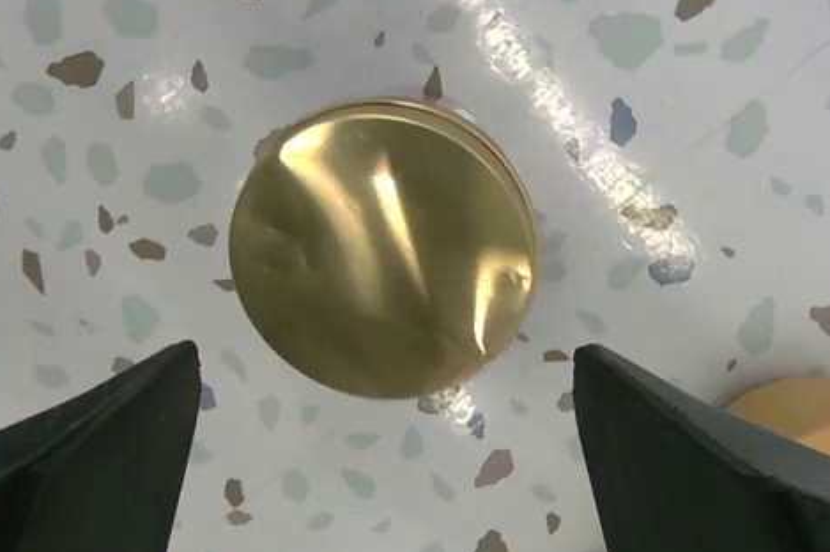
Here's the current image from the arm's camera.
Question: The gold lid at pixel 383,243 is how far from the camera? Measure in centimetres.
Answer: 18.4cm.

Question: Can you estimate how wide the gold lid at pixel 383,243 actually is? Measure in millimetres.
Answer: 81mm.

